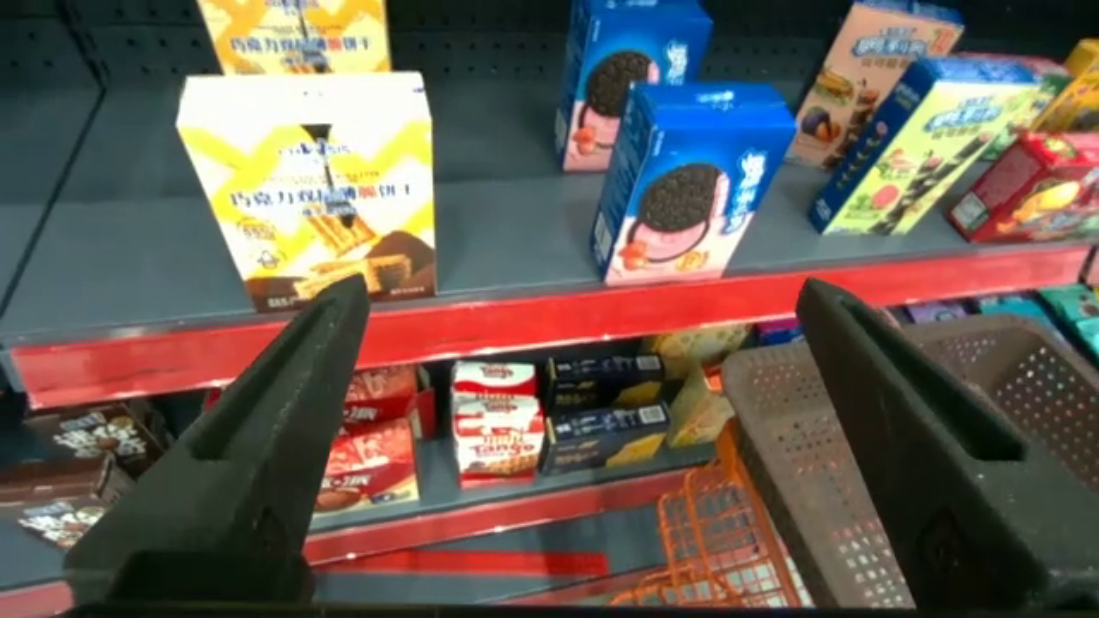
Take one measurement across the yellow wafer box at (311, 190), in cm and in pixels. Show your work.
Real size ≈ 11.1 cm
Opposite edges: (205, 194), (433, 187)
Size in pixels = √((433 − 205)² + (194 − 187)²) = 228 px
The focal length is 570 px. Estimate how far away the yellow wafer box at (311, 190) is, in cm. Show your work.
Distance = focal length × real size ÷ size in pixels = 570 × 11.1 ÷ 228 = 27.8 cm
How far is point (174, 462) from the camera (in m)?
0.074
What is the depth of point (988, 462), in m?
0.075
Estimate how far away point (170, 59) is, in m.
0.484
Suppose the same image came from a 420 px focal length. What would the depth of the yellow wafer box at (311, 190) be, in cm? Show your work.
Distance = focal length × real size ÷ size in pixels = 420 × 11.1 ÷ 228 = 20.4 cm
